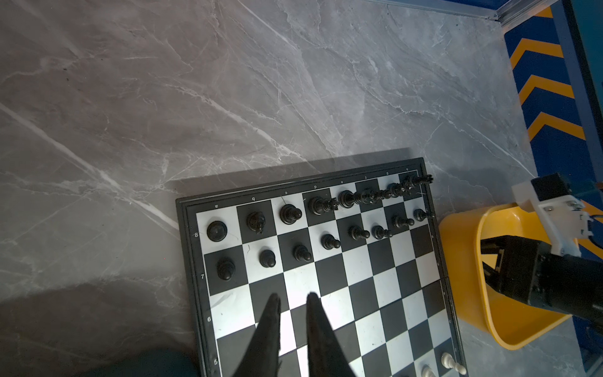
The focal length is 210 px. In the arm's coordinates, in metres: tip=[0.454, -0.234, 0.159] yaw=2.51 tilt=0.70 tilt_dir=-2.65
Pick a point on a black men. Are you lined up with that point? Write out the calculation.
Black men: pixel (290, 214)
Going straight down, the gripper lands at: (249, 260)
Gap right in the picture ≈ 0.035 m
Gap up in the picture ≈ 0.042 m
Picture right, in the arm's axes = (cos(yaw), sin(yaw)) = (cos(2.51), sin(2.51)) = (-0.807, 0.590)
Picture up, in the arm's axes = (-sin(yaw), cos(yaw)) = (-0.590, -0.807)
Move = gap right × picture right + gap up × picture up = 0.035 × (-0.807, 0.590) + 0.042 × (-0.590, -0.807) = (-0.053, -0.013) m
Goal = tip + move = (0.454, -0.234) + (-0.053, -0.013) = (0.401, -0.247) m
Length of the move = √((-0.053)² + (-0.013)²) = 0.055 m
Lined up (within 0.02 m)? 0.055 ≥ 0.02, so no
